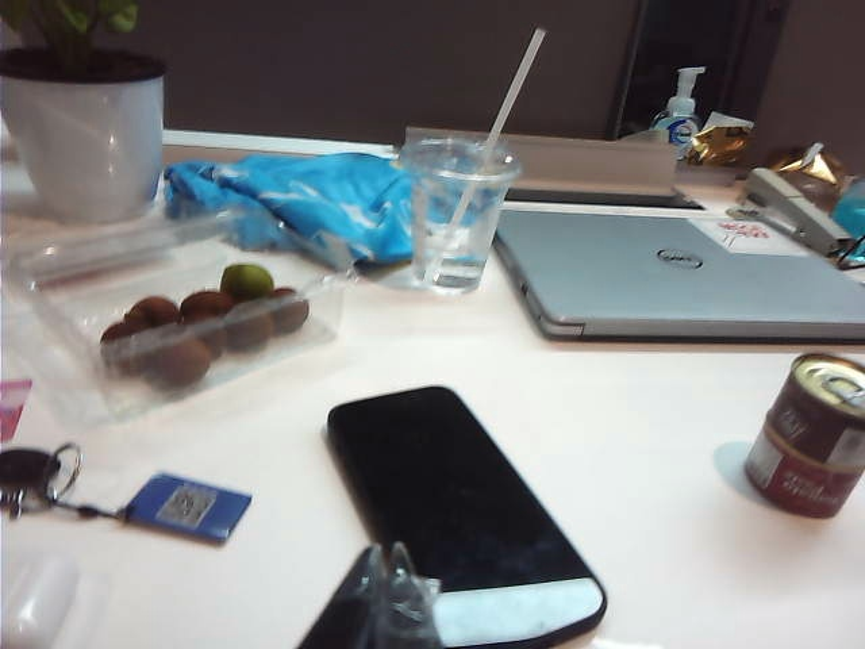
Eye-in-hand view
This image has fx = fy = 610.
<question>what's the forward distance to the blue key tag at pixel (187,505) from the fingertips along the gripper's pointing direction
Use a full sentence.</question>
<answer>Moving straight along its axis, the tool tip reaches the level of the blue key tag at pixel (187,505) after 147 mm.</answer>
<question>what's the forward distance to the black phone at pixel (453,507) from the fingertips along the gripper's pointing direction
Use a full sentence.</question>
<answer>Moving straight along its axis, the tool tip reaches the level of the black phone at pixel (453,507) after 153 mm.</answer>
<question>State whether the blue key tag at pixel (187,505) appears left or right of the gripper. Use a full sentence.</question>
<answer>Horizontally, the blue key tag at pixel (187,505) is offset from the gripper to the left.</answer>
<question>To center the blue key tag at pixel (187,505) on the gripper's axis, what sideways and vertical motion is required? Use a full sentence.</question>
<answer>The sideways and vertical offset from the gripper's axis to the blue key tag at pixel (187,505) is 113 mm to the left and 135 mm down.</answer>
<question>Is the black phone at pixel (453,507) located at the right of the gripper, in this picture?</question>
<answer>yes</answer>
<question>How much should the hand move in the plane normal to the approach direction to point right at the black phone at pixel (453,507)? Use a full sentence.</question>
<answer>To center the black phone at pixel (453,507) on the tool axis, the gripper moves 12 mm to the right and 141 mm down.</answer>
